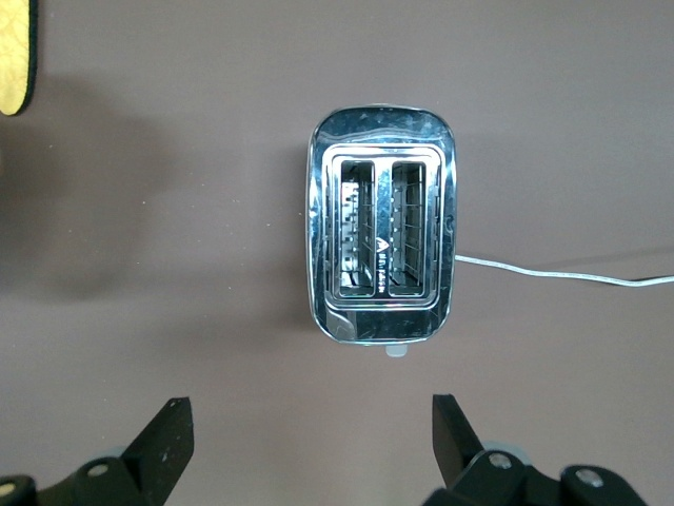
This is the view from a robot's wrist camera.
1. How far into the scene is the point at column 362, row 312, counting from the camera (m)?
0.429 meters
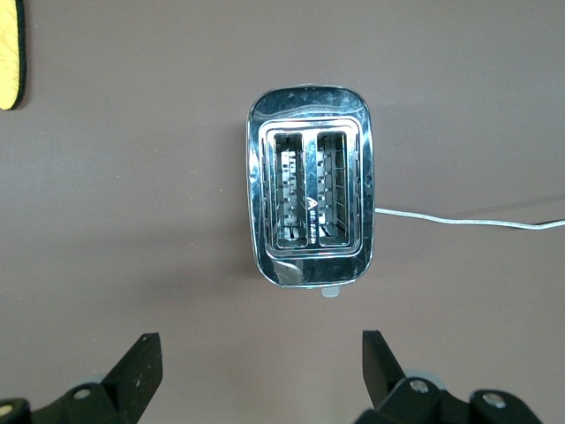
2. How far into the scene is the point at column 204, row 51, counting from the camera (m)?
0.570 meters
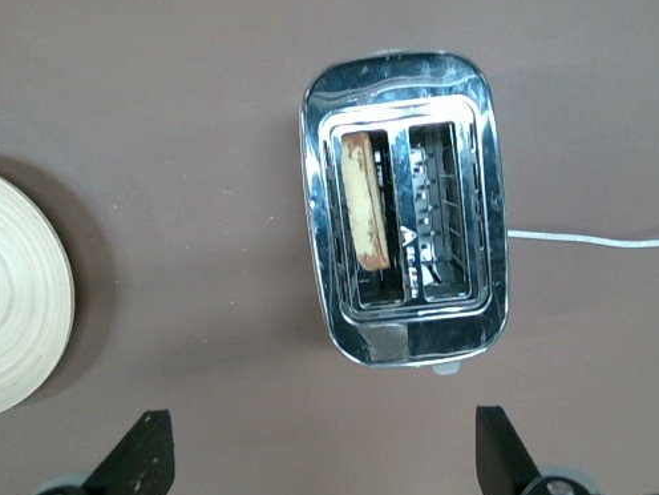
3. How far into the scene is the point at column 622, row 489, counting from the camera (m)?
0.601 meters
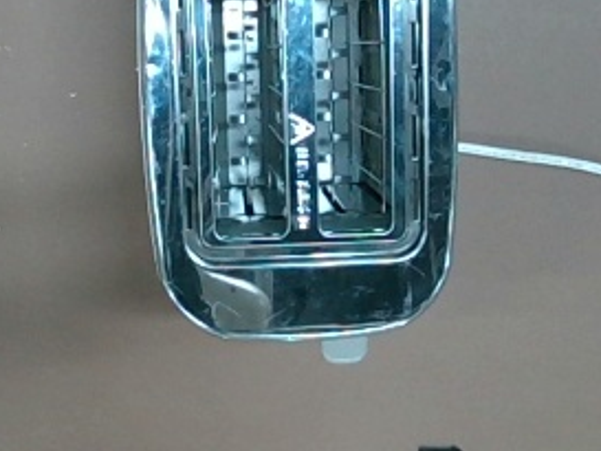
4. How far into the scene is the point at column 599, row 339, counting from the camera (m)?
0.649 meters
